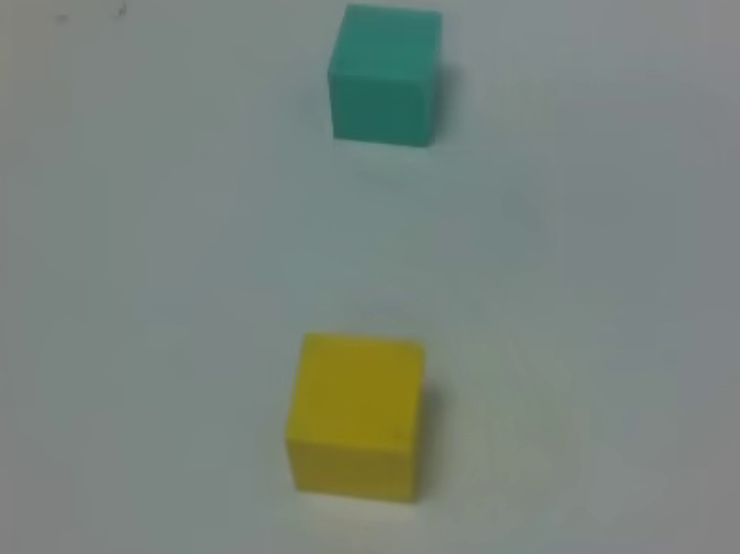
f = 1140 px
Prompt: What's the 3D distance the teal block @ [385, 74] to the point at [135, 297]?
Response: About 11.8 centimeters

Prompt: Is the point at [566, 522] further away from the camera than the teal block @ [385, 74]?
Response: Nope

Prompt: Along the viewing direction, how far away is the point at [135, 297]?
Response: About 39.3 centimeters

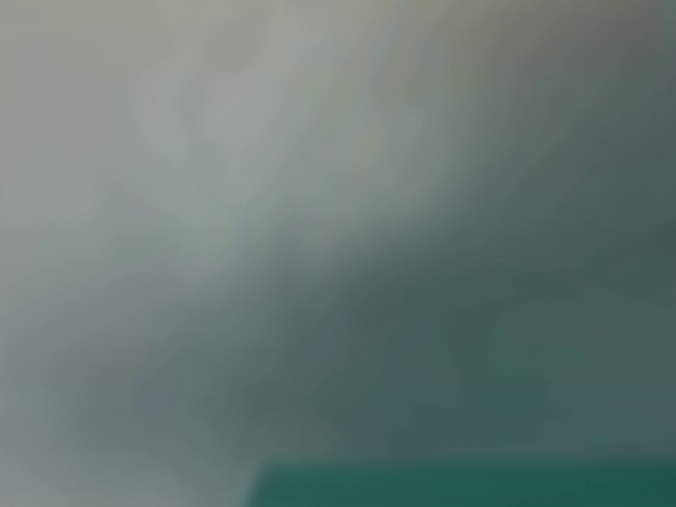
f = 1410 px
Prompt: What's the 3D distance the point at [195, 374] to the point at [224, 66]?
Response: About 3.0 centimeters

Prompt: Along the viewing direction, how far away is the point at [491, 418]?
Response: About 13.5 centimeters

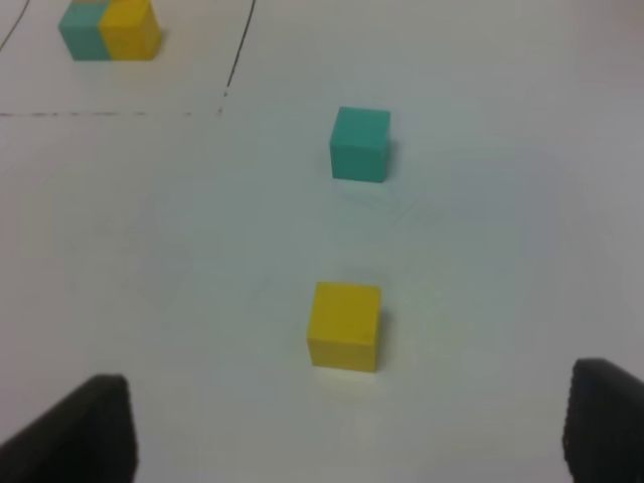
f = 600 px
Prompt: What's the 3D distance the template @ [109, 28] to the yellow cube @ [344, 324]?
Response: About 34.5 centimeters

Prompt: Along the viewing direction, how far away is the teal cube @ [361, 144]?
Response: About 40.5 centimeters

